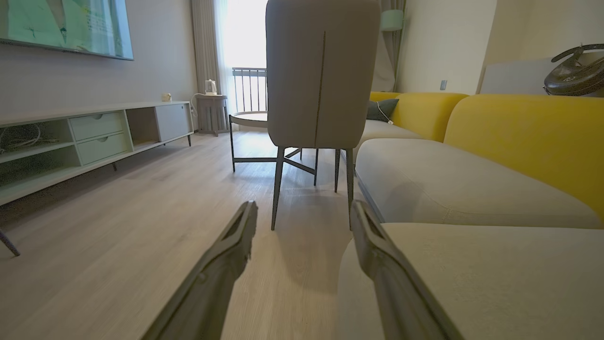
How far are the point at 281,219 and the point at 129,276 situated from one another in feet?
2.165

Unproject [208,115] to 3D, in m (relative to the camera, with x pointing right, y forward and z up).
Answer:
(-1.435, 3.610, 0.826)

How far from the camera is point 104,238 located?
1.060 m

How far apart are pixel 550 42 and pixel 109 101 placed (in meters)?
3.526

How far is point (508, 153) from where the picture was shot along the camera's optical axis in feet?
3.782

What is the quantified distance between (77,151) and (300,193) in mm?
1427

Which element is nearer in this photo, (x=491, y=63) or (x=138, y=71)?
(x=491, y=63)

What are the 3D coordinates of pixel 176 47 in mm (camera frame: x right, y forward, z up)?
(-1693, 3139, 1640)

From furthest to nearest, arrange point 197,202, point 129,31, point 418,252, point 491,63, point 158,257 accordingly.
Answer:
point 129,31, point 491,63, point 197,202, point 158,257, point 418,252

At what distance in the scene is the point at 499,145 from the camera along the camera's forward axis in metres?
1.214

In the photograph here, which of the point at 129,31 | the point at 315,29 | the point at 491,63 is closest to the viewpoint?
the point at 315,29

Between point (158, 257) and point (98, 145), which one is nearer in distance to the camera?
point (158, 257)

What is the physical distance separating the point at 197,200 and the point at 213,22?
3186 millimetres

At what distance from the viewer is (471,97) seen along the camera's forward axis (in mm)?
1501

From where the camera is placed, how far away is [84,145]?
1.478m

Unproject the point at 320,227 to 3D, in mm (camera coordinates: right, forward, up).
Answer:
(91, 1154, -291)

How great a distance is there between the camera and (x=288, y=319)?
688 mm

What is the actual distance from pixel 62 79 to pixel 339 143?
214.9cm

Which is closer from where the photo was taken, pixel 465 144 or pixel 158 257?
pixel 158 257

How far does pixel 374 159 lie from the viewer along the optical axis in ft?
4.190

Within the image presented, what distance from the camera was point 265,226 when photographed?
1.169 metres

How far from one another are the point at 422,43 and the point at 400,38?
0.766 m

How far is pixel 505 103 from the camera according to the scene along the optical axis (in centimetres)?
120.9
